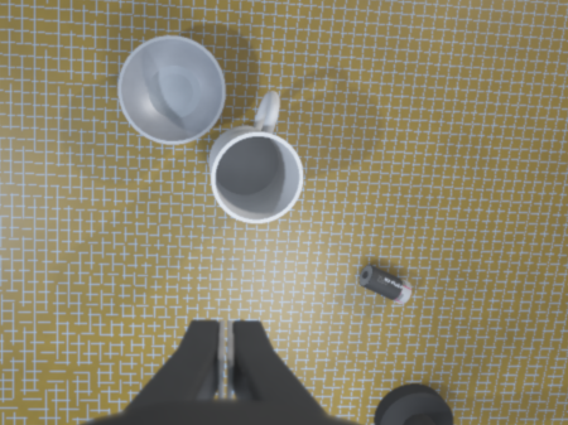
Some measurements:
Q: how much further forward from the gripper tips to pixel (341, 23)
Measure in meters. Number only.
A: 0.329
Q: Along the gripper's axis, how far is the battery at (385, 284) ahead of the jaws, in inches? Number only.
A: 13.2
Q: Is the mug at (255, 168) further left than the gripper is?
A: No.
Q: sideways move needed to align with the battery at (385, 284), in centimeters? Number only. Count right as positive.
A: 17.0
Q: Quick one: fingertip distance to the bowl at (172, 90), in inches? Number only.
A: 13.6
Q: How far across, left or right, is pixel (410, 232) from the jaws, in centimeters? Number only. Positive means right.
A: 20.6
